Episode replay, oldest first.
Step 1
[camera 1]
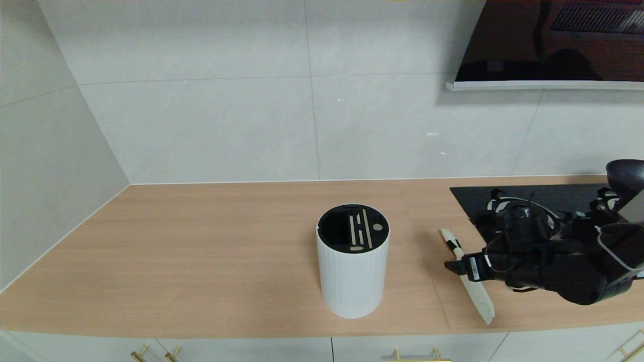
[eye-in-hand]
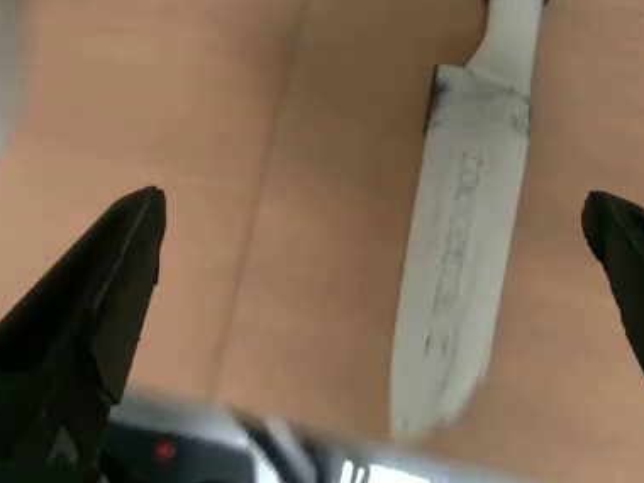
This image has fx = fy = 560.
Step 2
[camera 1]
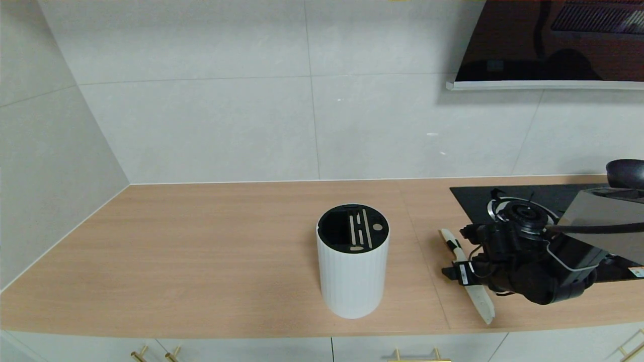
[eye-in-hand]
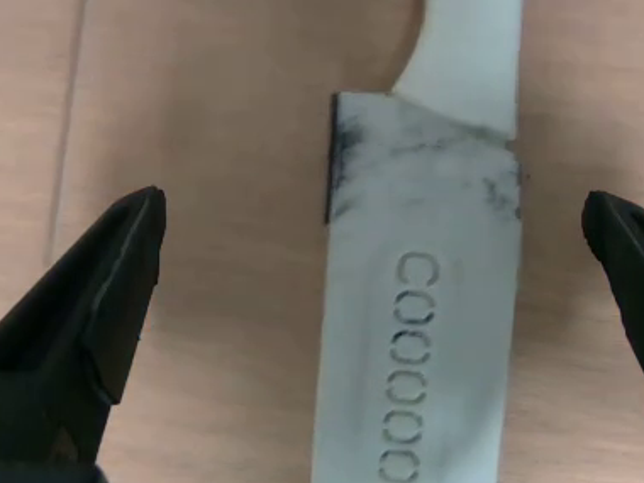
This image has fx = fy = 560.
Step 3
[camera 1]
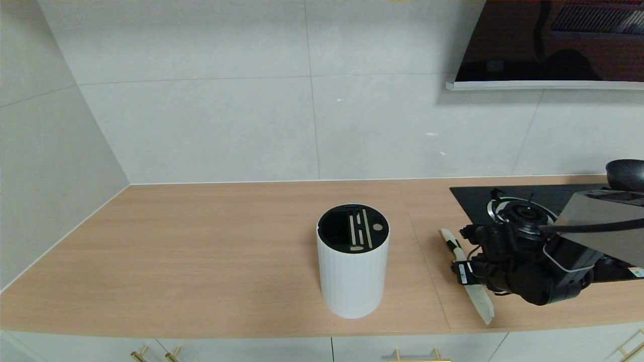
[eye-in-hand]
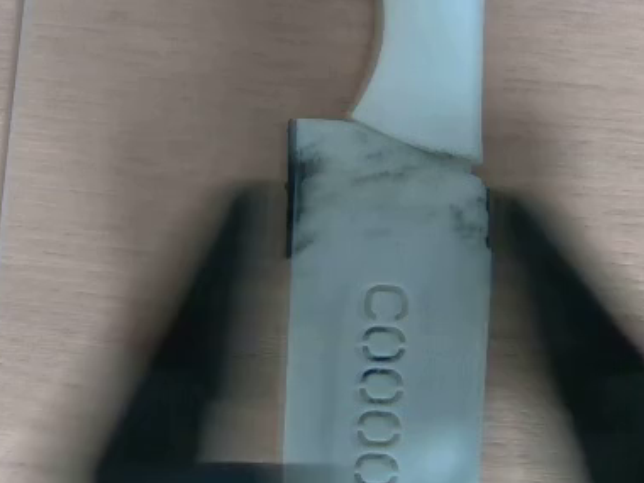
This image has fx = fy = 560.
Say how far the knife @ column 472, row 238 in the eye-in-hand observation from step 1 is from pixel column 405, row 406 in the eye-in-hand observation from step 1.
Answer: 0.072 meters.
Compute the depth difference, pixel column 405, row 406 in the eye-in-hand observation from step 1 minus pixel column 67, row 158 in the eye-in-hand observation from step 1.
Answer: -0.035 meters.
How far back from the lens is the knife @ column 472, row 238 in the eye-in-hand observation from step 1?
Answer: 0.223 meters.
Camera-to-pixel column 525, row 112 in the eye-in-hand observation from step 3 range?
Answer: 0.138 meters.
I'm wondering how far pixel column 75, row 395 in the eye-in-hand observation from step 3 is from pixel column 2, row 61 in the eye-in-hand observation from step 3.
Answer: 0.085 meters.
